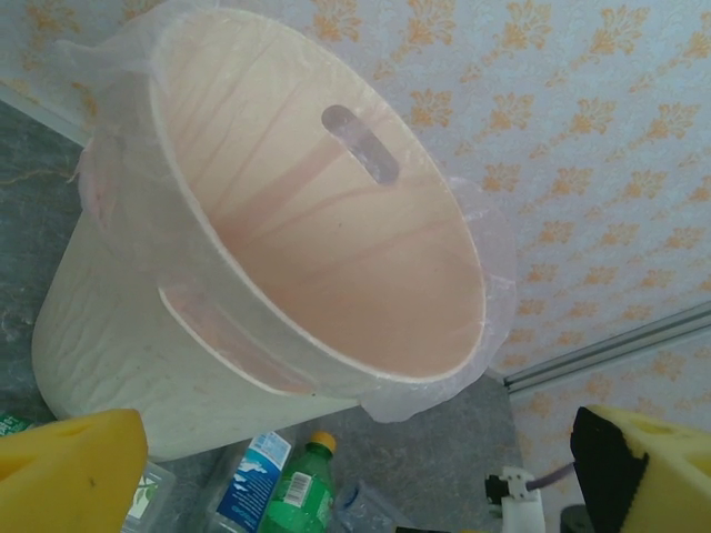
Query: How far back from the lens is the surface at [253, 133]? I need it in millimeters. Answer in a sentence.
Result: Looking through the camera, the surface at [253, 133] is about 380 mm away.
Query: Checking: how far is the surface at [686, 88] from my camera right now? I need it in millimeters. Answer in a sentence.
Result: From the lens, the surface at [686, 88] is about 471 mm away.
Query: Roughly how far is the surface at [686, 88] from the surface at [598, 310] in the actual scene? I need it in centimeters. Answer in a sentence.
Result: The surface at [686, 88] and the surface at [598, 310] are 42 cm apart.
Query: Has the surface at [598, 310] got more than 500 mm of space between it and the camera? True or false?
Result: true
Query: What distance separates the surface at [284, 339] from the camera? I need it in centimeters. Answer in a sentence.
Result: Looking through the camera, the surface at [284, 339] is about 18 cm away.
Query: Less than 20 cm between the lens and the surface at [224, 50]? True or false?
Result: false
